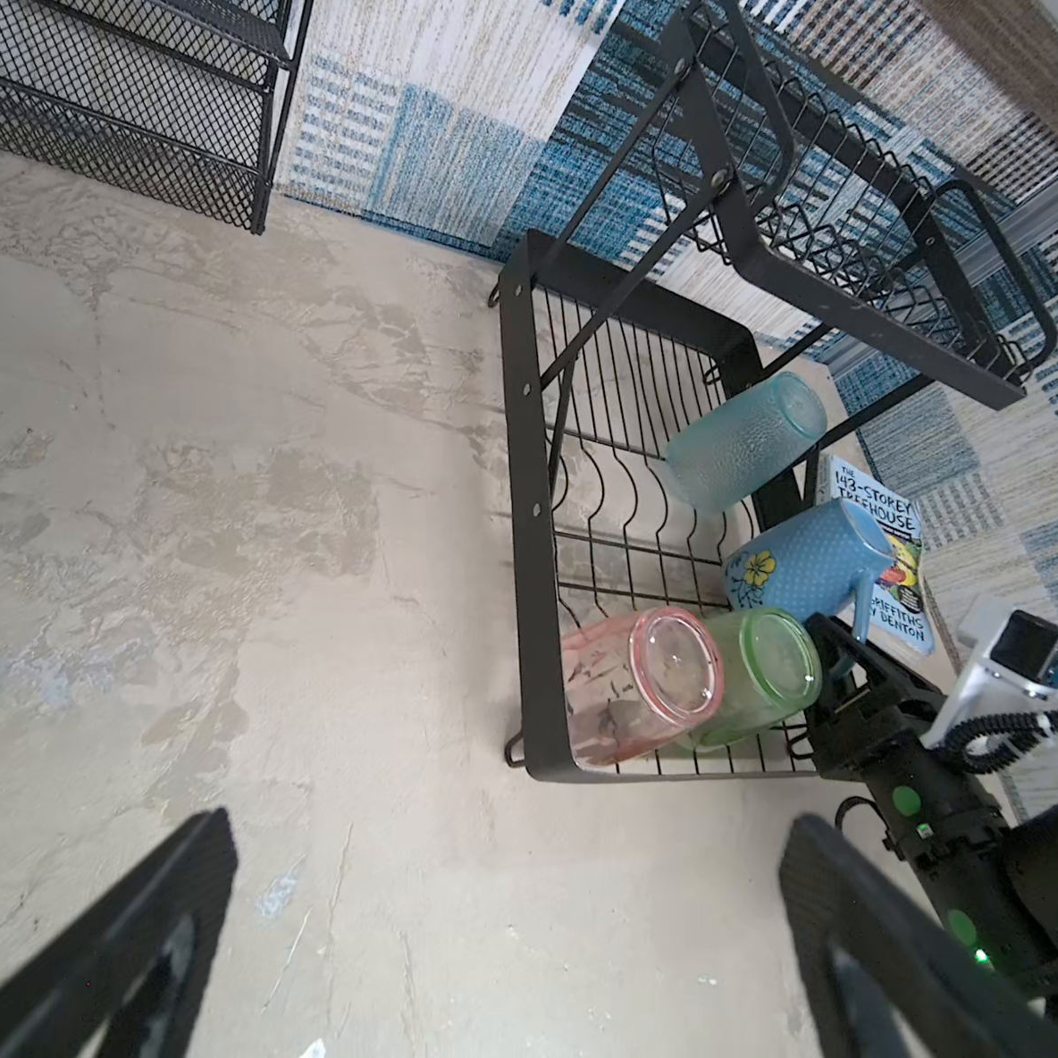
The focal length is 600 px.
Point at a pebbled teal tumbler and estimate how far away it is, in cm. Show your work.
Position in the image: (740, 445)
Opposite edges: (722, 405), (770, 478)
Size in pixels = sqrt((770 - 722)^2 + (478 - 405)^2) = 87 px
Actual size: about 6.9 cm
Depth = focal length * actual size / size in pixels = 600 * 6.9 / 87 = 47.6 cm
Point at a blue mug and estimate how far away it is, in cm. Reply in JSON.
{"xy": [811, 564], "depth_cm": 44.3}
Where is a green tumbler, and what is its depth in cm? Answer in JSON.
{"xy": [769, 653], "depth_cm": 37.3}
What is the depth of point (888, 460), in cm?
83.3
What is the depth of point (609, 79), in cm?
48.5
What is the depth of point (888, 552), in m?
0.44
